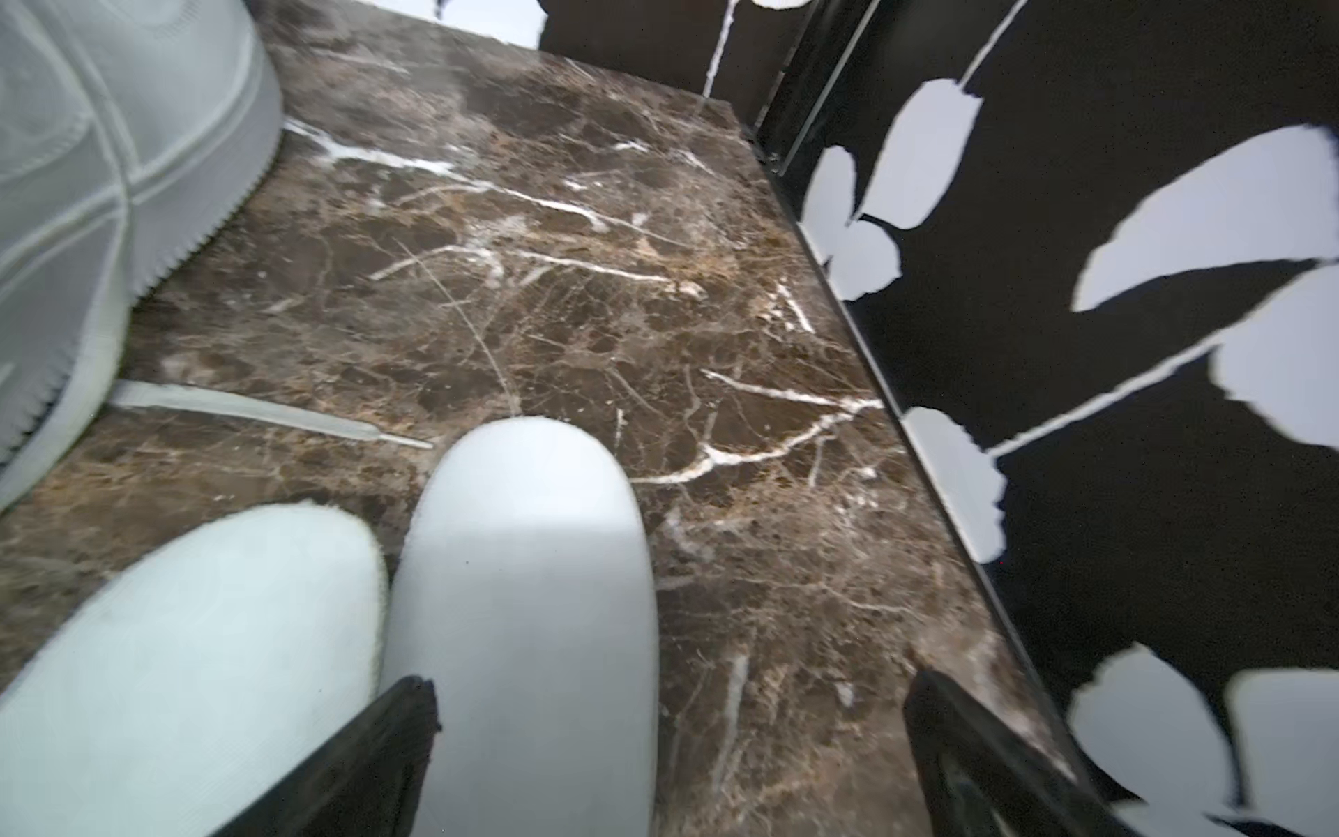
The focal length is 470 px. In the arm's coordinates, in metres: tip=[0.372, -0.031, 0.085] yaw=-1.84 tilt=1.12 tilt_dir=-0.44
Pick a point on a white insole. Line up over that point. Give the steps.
White insole: pixel (536, 580)
Going straight down, the gripper lands at: (612, 721)
Offset right in the image ~ -0.026 m
Offset up in the image ~ 0.034 m
Image right, in the arm's axes = (cos(yaw), sin(yaw)) = (cos(-1.84), sin(-1.84)) = (-0.266, -0.964)
Image up, in the arm's axes = (-sin(yaw), cos(yaw)) = (0.964, -0.266)
Move = offset right * image right + offset up * image up = -0.026 * (-0.266, -0.964) + 0.034 * (0.964, -0.266) = (0.040, 0.016) m
New position = tip + move = (0.372, -0.031) + (0.040, 0.016) = (0.412, -0.015) m
Length of the move = sqrt(0.040**2 + 0.016**2) = 0.043 m
Lined up before moving (within 0.02 m)? 0.043 >= 0.02, so no
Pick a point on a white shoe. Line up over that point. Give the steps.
White shoe: pixel (107, 144)
Going straight down, the gripper lands at: (612, 721)
Offset right in the image ~ -0.172 m
Offset up in the image ~ 0.130 m
Image right, in the arm's axes = (cos(yaw), sin(yaw)) = (cos(-1.84), sin(-1.84)) = (-0.266, -0.964)
Image up, in the arm's axes = (-sin(yaw), cos(yaw)) = (0.964, -0.266)
Move = offset right * image right + offset up * image up = -0.172 * (-0.266, -0.964) + 0.130 * (0.964, -0.266) = (0.171, 0.131) m
New position = tip + move = (0.372, -0.031) + (0.171, 0.131) = (0.543, 0.100) m
Length of the move = sqrt(0.171**2 + 0.131**2) = 0.215 m
Lined up before moving (within 0.02 m)? 0.215 >= 0.02, so no
